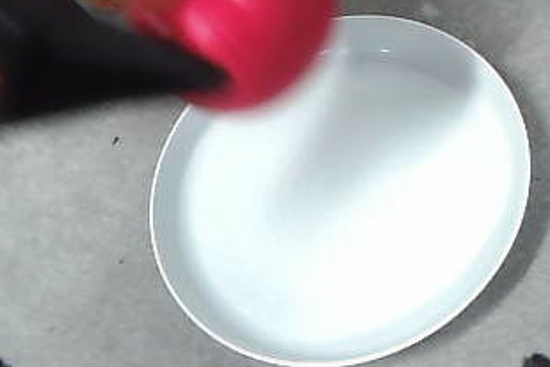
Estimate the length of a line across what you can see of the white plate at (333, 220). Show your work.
Physical size ≈ 18.2 cm
Opposite edges: (177, 298), (513, 101)
Apparent size = √((513 - 177)² + (298 - 101)²) = 389 px
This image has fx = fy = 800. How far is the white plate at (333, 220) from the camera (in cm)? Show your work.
Depth = focal length × physical size / apparent size = 800 × 18.2 / 389 = 37.4 cm
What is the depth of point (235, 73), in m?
0.273
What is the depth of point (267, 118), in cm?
42.4
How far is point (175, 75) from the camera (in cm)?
26.4
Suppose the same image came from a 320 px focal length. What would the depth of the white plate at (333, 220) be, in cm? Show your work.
Depth = focal length × physical size / apparent size = 320 × 18.2 / 389 = 15.0 cm
